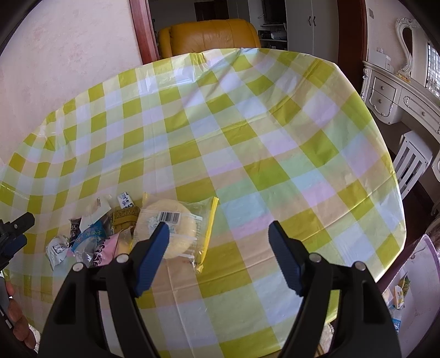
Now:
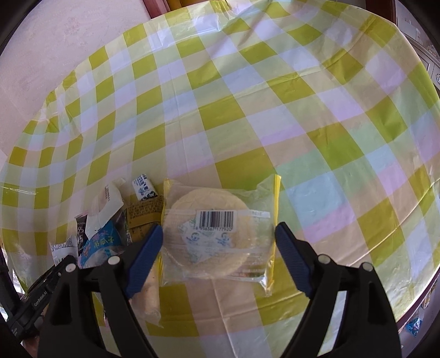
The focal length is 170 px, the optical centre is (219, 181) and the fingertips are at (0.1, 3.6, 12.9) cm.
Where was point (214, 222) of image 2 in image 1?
[167, 218]
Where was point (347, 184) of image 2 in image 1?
[270, 199]
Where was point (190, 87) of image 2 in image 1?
[165, 131]
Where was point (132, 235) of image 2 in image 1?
[115, 230]
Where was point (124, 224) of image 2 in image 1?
[110, 223]
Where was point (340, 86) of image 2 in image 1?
[280, 128]
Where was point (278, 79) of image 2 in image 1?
[230, 127]
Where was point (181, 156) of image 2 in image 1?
[153, 182]
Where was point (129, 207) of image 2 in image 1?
[114, 211]
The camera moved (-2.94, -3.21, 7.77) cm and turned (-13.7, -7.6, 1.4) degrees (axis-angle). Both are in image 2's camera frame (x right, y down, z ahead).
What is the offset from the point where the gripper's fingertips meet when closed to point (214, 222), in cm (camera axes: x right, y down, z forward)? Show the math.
In image 1: (167, 218)
Lens distortion: small
Corrected for the turn = (167, 218) rotated by (13.7, 7.6, -1.4) degrees = (192, 177)
Disparity in y = 177 − 222 = -45 px
Pixels from centre = 177 − 181 = -4 px
Depth = (focal length × move down − pixels from centre × move ahead) / disparity = (170 × (-3.21) − (-4) × 7.77) / (-45) = (-545.7 − (-31.08)) / (-45) = -514.62 / (-45) = 11.4 cm
Right of the camera = (x − centre x) × depth / focal length = (214 − 219) × 11.4 / 170 = -0.3 cm
Down from the camera = (y − centre y) × depth / focal length = (222 − 181) × 11.4 / 170 = 2.7 cm
Offset = (right, down, depth) − fingertips = (-0.3, 2.7, 11.4) − (0.1, 3.6, 12.9) = (-0.4, -0.9, -1.5) cm
Between the fingers? maybe
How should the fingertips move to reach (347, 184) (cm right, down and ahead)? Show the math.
In image 1: (270, 199)
Lens distortion: too large to triangulate
Depth ≈ 13.5 cm
Right of the camera ≈ 12.9 cm
Down from the camera ≈ 0.3 cm
Offset = (right, down, depth) − fingertips = (12.9, 0.3, 13.5) − (0.1, 3.6, 12.9) = (12.8, -3.3, 0.6) cm
Between the fingers? no
